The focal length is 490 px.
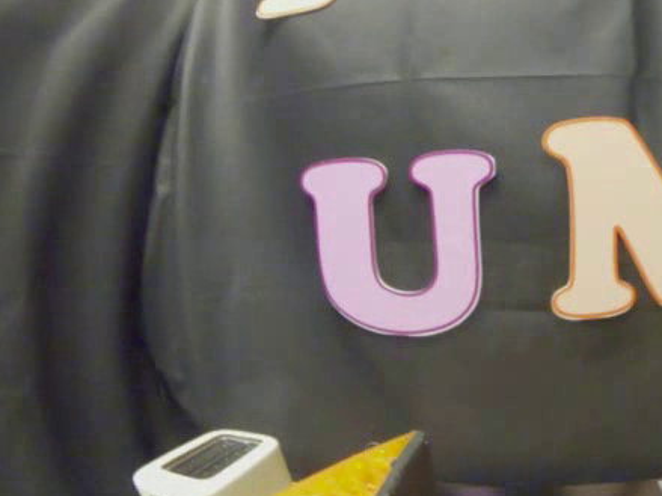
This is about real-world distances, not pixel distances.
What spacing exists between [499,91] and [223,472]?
68.1 centimetres

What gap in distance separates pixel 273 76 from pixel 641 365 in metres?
0.780

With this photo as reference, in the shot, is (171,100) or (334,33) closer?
(334,33)

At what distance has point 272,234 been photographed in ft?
2.615

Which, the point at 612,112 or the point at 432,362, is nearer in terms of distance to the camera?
the point at 612,112

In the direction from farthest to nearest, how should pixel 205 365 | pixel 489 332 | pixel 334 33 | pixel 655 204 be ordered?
pixel 205 365 > pixel 334 33 > pixel 489 332 > pixel 655 204

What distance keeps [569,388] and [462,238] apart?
0.287 meters

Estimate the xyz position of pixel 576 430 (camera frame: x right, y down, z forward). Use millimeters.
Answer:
(331, 312, 606)

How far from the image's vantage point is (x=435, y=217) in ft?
2.220

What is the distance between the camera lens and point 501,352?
64.4 centimetres

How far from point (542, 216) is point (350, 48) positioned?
43.1 cm

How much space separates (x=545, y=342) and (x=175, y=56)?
90.9cm

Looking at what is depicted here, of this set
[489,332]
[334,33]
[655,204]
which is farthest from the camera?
[334,33]

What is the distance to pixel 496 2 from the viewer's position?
0.639m

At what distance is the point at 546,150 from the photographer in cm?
60.8

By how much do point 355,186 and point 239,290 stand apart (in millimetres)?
282

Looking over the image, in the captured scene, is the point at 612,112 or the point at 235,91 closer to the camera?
the point at 612,112

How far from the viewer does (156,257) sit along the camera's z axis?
91.9cm

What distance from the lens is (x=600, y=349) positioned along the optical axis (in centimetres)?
58.5

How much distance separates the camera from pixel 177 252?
88.7 cm

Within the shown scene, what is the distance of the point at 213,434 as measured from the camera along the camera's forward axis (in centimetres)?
68.7

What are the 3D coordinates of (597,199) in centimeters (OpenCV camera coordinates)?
(34.6, -7.6, 57.6)

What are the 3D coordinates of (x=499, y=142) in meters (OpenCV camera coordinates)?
(0.224, -0.168, 0.636)
